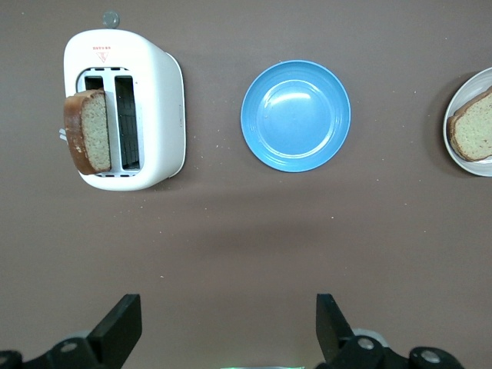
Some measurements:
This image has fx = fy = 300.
Operator: Estimate the offset from the camera to the bread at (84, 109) in cm, expressed along x right, y down, z forward.
Robot: -19.5, -9.4, 35.3
Operator: Tell me the coordinates of the toaster in the camera's frame of reference, where the axes are x right, y down, z forward, in cm.
Robot: -14.6, -15.0, 39.8
